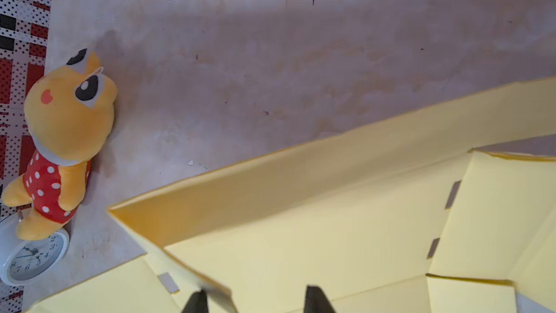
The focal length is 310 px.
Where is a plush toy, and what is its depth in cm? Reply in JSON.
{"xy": [69, 101], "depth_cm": 32.1}
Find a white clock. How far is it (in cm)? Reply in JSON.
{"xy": [20, 260], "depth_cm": 38.9}
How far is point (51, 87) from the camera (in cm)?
32.5
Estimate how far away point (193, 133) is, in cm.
31.9
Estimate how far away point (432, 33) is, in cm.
21.0
